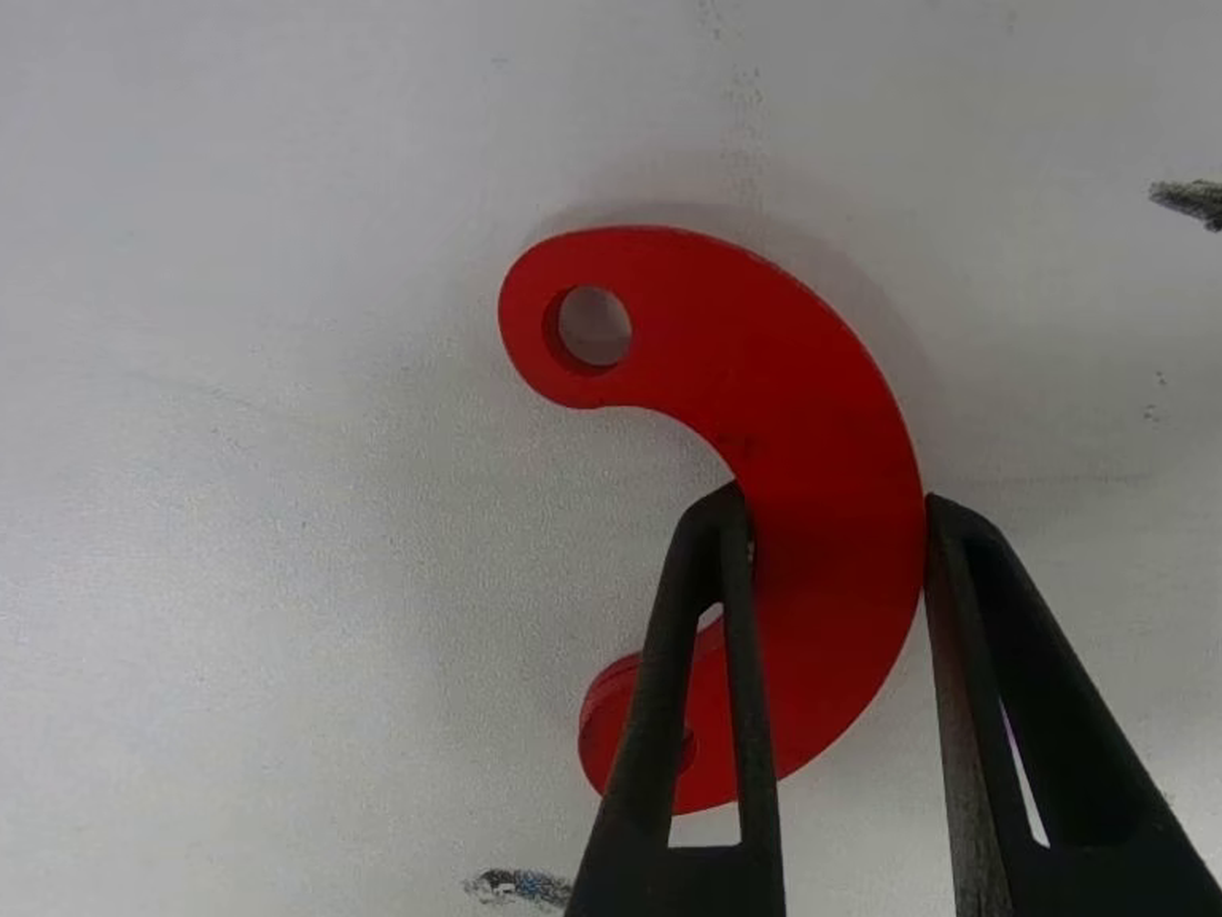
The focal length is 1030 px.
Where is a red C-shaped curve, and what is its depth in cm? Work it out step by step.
Position in the image: (770, 430)
Edges: (606, 228), (890, 669)
Span in pixels = √((890 − 606)² + (669 − 228)²) = 525 px
Real span ≈ 5.8 cm
Depth = focal length × real span / span in pixels = 1030 × 5.8 / 525 = 11.4 cm
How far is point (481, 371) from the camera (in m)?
0.124
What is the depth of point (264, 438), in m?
0.126
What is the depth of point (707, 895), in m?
0.076
